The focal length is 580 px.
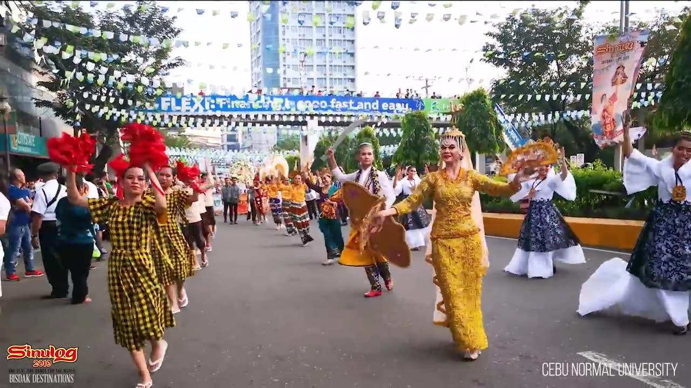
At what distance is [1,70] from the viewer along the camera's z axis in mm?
18875

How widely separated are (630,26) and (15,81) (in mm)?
22934

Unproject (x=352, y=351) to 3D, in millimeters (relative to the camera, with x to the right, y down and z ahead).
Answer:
(58, 1350, 4934)

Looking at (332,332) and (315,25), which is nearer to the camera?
(332,332)

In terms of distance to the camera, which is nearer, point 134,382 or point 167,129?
point 134,382

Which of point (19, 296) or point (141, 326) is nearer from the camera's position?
point (141, 326)

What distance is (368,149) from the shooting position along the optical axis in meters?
7.23

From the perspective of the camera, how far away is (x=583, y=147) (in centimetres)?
2870

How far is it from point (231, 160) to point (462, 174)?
4297 centimetres

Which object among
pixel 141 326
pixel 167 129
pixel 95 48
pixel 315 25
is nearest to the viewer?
pixel 141 326

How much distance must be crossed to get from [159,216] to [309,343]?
1868 mm

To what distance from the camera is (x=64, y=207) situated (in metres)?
7.12

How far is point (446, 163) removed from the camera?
16.0ft

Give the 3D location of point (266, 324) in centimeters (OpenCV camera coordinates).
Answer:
(-82, 135, 595)

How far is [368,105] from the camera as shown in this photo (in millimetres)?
26797

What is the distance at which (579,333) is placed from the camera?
5.30 m

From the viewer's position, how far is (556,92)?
2475 cm

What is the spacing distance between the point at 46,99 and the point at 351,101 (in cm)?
1277

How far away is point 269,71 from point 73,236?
9540mm

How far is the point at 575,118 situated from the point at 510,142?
24.4 ft

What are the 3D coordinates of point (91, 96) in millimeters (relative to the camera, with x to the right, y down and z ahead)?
(-9453, -3626, 21469)

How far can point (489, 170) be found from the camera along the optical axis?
34281 mm

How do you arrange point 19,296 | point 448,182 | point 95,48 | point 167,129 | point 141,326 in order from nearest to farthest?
point 141,326 < point 448,182 < point 19,296 < point 95,48 < point 167,129
